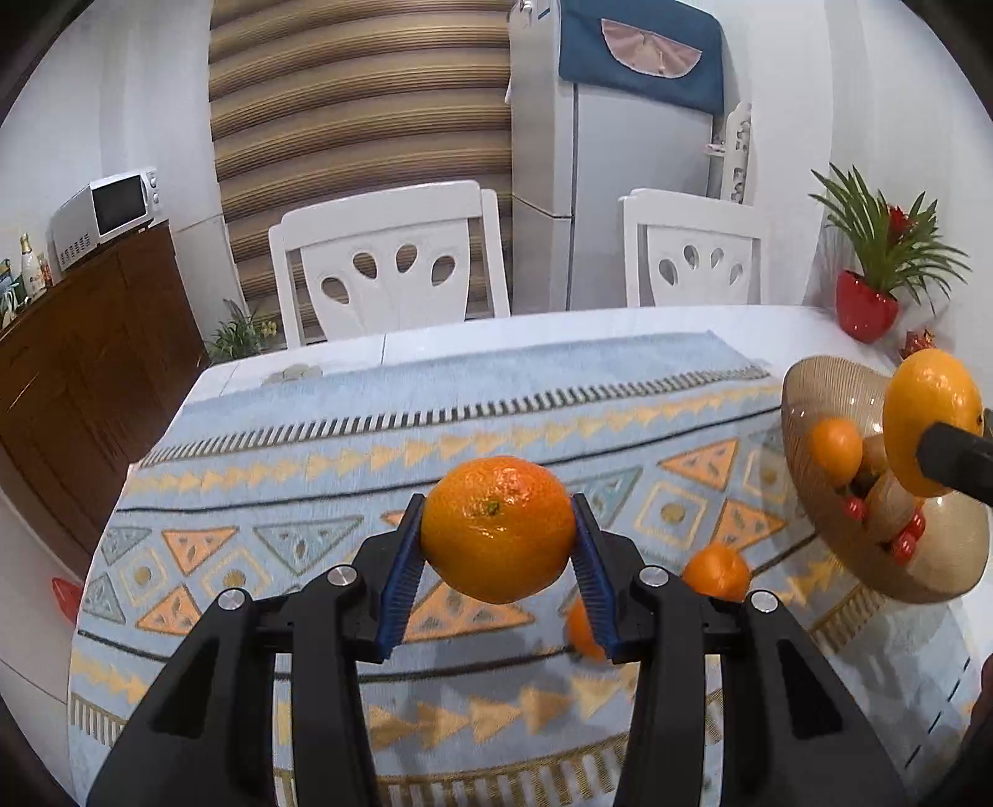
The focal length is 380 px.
I'm curious how wide the larger orange near [498, 525] is. Report lengths in mm. Roughly is fine. Format: JSON

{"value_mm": 42}

Depth of the larger orange near [498, 525] from the viewer, in mm? Roughly is fine. Format: JSON

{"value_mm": 94}

